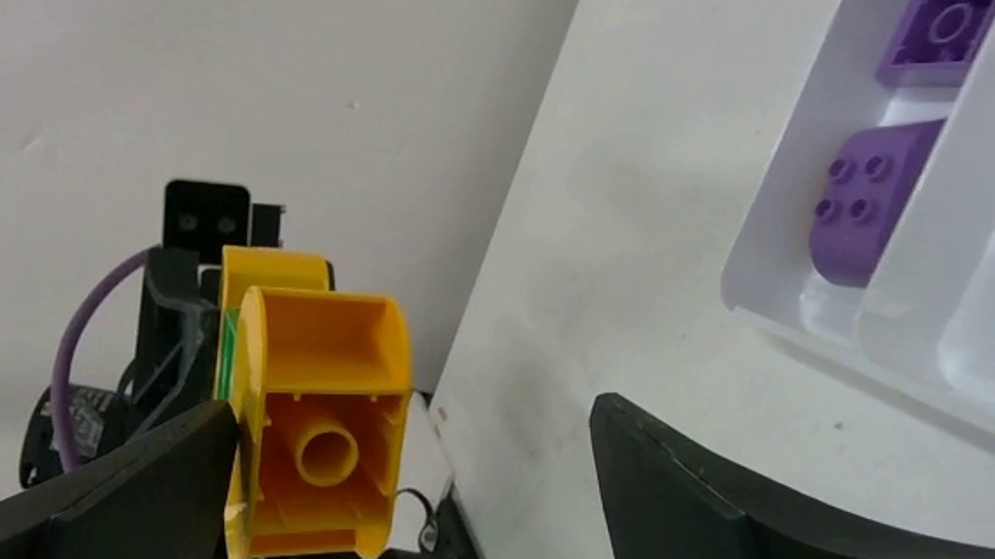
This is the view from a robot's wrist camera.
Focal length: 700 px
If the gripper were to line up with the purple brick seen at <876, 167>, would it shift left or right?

Right.

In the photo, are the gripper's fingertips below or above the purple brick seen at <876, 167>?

Below.

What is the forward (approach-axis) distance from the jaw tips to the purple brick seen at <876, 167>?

Around 119mm.

